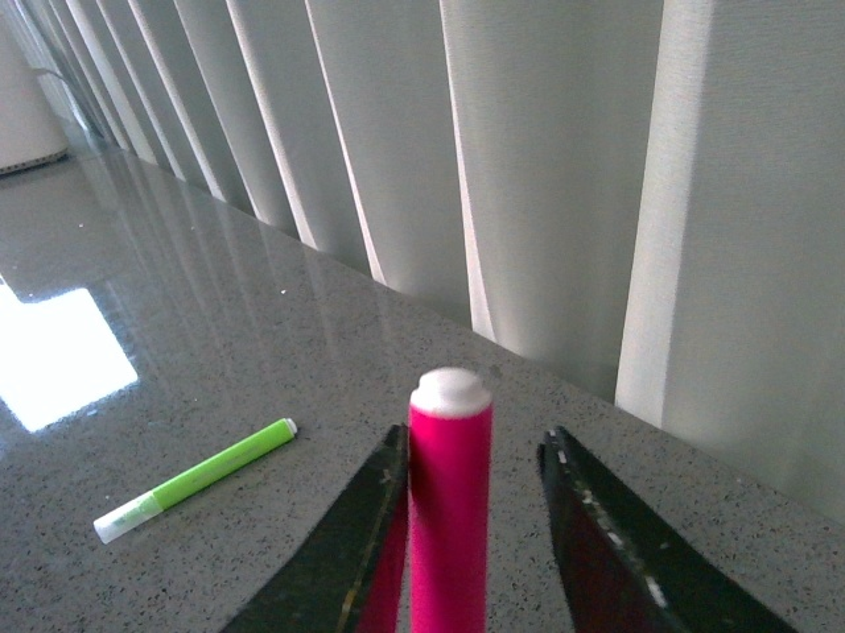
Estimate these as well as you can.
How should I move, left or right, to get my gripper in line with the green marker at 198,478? The green marker at 198,478? left.
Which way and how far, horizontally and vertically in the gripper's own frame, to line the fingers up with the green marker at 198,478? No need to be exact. It's 0.16 m to the left and 0.19 m down.
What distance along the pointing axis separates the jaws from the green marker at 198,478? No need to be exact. I'd say 0.17 m.
